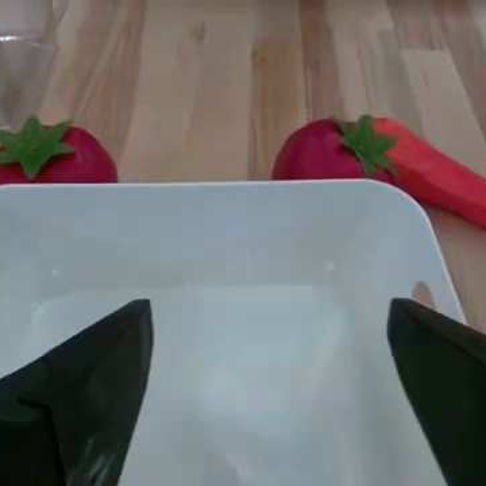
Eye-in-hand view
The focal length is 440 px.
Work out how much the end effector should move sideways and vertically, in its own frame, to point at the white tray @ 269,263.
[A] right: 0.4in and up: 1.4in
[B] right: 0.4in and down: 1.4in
B
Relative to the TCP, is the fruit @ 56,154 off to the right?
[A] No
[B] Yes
A
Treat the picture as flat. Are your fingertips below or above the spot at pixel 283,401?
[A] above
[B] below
A
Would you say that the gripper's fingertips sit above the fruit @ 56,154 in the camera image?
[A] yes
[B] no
B
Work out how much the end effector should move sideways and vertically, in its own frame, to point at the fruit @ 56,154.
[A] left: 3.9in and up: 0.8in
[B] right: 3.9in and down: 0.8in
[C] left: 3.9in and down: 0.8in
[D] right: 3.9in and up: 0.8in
A
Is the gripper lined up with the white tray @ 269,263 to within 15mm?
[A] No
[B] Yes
A
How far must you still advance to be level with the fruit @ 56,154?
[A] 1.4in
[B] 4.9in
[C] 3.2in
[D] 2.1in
B
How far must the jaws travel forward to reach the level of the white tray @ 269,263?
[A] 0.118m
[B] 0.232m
A
